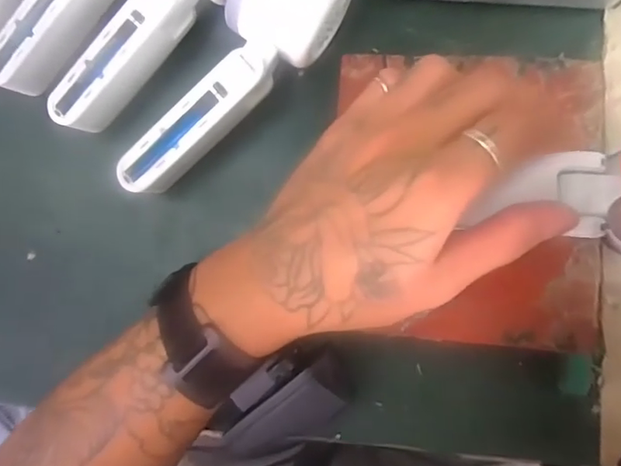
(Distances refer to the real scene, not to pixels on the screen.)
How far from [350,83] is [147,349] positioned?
16.9 cm

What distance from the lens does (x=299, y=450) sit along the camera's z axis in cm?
44.1

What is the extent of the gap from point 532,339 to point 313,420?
11.3 centimetres

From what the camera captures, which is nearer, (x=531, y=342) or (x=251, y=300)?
(x=251, y=300)

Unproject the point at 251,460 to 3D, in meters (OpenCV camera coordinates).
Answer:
(-0.046, 0.170, 0.414)

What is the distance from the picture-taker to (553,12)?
0.311 m

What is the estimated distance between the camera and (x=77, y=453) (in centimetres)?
25.8

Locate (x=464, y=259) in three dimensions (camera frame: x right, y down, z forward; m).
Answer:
(0.064, 0.010, 0.232)

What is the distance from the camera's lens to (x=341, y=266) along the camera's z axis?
0.225 m

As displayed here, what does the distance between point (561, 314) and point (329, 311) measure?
11.9cm

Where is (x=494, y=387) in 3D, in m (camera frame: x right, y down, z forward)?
(0.101, 0.085, 0.316)

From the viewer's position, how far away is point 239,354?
0.244 meters

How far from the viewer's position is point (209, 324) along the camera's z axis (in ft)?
0.795

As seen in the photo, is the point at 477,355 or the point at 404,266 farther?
the point at 477,355

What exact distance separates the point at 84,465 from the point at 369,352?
15.8 cm

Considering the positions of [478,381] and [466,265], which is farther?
[478,381]

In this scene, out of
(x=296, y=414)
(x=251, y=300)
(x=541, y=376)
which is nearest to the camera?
(x=251, y=300)

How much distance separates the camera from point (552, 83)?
0.272 m

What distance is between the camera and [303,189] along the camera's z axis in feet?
0.802

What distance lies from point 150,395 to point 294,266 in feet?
0.305

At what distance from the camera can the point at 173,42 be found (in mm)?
312

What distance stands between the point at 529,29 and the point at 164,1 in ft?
0.689

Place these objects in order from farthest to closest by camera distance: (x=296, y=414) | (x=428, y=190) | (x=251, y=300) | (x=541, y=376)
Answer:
(x=541, y=376), (x=296, y=414), (x=251, y=300), (x=428, y=190)
